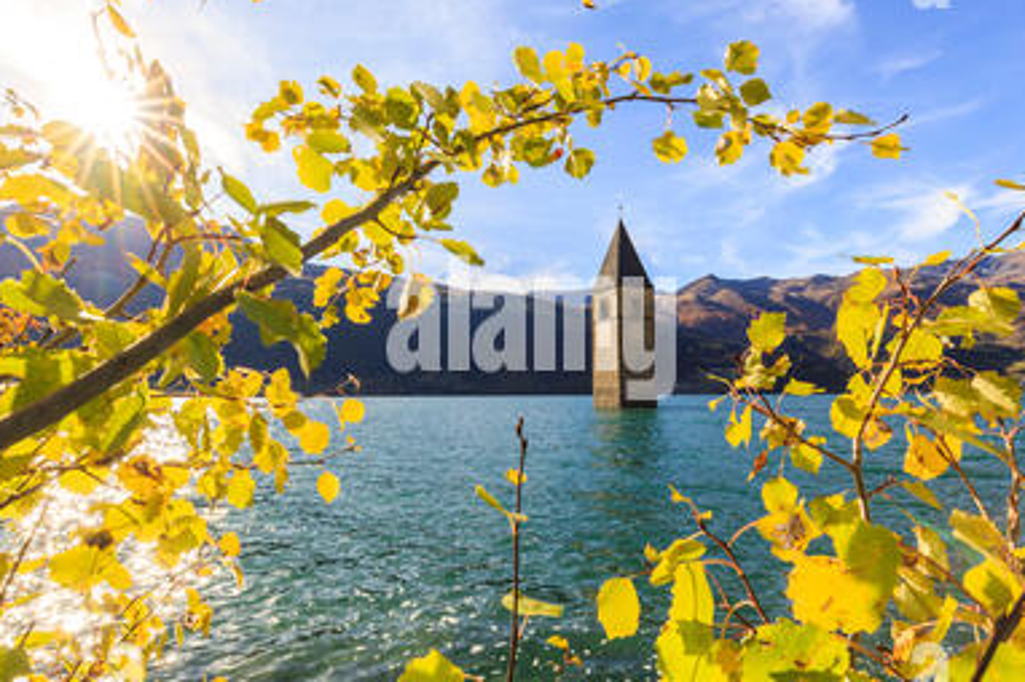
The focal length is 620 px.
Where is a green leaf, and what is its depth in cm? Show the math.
Location: (846, 581)
Edges: (803, 621), (894, 538)
Size in pixels = √((894 − 803)² + (621 − 538)²) = 123 px
Real size ≈ 6.3 cm
Depth = focal length × real size ÷ size in pixels = 620 × 6.3 ÷ 123 = 31.8 cm
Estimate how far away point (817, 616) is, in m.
0.315
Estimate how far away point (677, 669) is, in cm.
34.3
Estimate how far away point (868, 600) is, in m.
0.312
